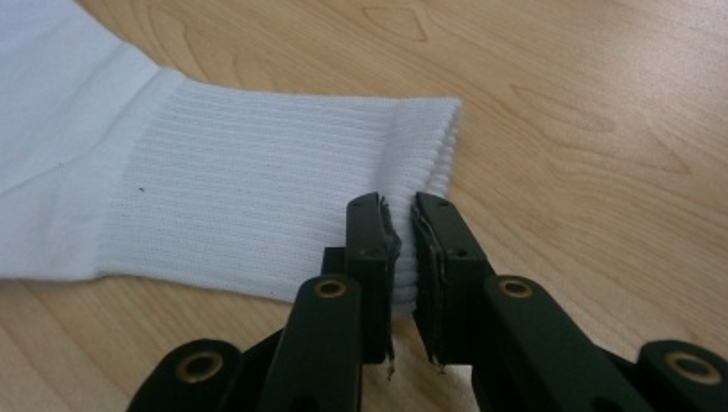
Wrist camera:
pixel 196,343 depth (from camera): 6 centimetres
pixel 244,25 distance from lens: 16 centimetres
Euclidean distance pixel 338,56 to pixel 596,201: 10 centimetres
